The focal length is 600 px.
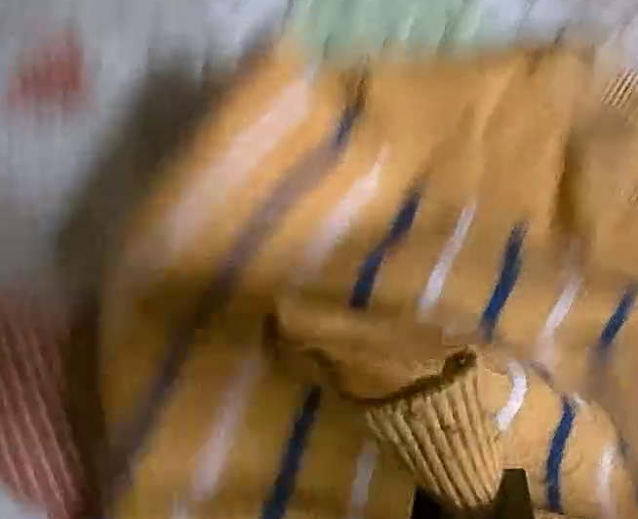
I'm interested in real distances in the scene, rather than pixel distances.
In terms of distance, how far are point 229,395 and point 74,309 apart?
71mm

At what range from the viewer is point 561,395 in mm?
174

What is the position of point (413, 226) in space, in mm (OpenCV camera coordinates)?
(32, -11, 205)

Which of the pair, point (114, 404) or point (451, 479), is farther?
point (114, 404)

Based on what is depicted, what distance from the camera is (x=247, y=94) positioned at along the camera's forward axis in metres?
0.184

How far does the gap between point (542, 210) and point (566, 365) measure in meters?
0.065

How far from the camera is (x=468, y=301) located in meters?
0.188

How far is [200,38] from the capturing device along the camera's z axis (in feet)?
0.796

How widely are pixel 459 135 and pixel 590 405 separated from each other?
0.114 m

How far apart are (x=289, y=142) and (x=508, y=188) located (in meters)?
0.088

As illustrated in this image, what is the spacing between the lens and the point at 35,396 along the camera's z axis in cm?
17.4

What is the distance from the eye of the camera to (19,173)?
21.0 cm

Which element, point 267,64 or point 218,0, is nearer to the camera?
point 267,64

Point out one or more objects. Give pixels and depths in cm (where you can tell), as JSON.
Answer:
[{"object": "small yellow sweater", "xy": [477, 278], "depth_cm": 19.3}, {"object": "ribbed sleeve cuff", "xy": [443, 444]}]

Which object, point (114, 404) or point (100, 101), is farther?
point (100, 101)

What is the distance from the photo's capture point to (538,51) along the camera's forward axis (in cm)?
23.3

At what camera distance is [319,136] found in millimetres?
195

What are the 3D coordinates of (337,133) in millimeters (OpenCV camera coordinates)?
(5, -42, 200)
